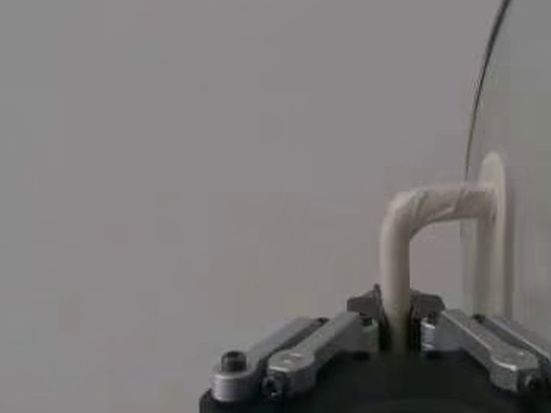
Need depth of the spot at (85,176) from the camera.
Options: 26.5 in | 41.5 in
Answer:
26.5 in
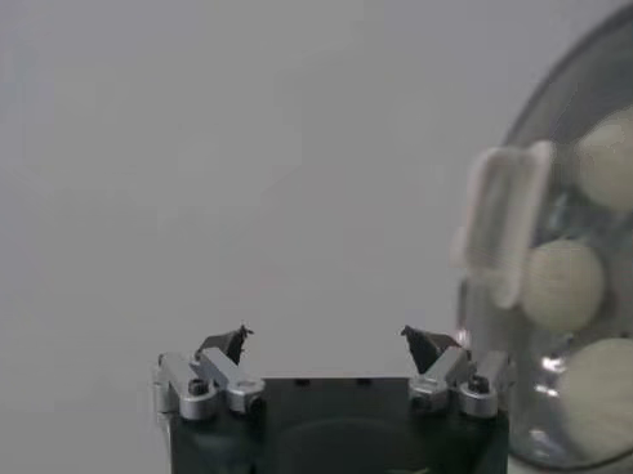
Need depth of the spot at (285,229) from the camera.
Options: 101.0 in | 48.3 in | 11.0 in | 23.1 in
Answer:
23.1 in
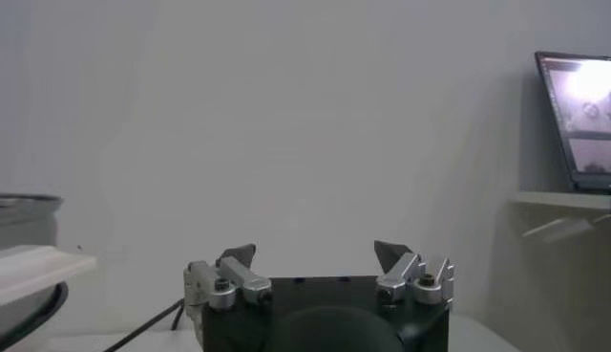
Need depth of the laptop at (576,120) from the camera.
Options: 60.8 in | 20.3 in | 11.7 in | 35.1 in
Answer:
20.3 in
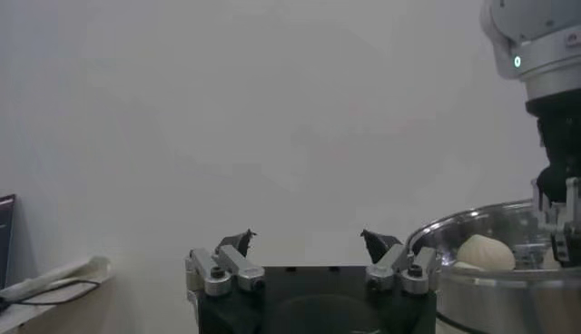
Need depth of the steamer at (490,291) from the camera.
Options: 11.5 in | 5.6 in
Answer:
11.5 in
